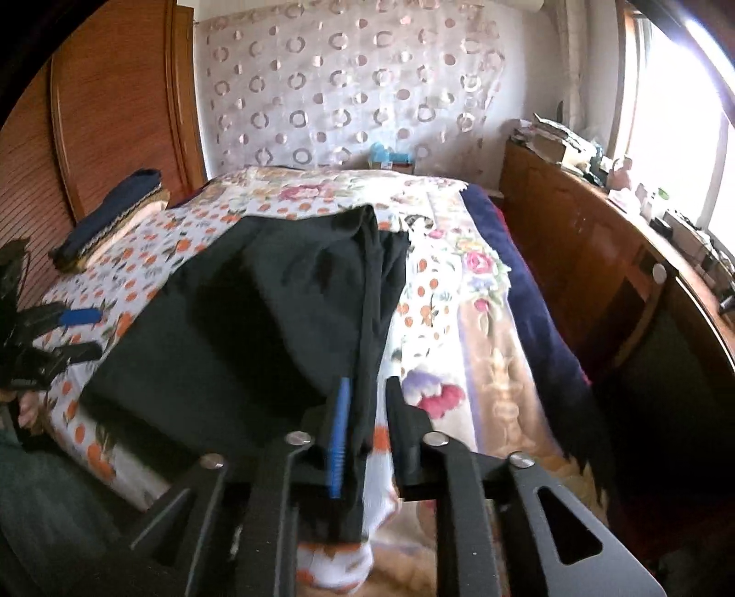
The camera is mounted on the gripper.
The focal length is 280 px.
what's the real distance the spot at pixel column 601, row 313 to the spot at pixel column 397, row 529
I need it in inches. 43.3 inches.
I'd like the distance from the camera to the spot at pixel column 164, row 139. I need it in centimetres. 95.1 centimetres.
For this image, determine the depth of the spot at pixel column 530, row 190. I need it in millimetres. 1410 millimetres.
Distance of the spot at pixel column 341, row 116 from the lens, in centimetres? 170.7 centimetres.
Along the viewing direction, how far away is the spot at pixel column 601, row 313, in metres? 0.864 metres.
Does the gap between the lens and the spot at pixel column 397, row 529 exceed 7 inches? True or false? True.
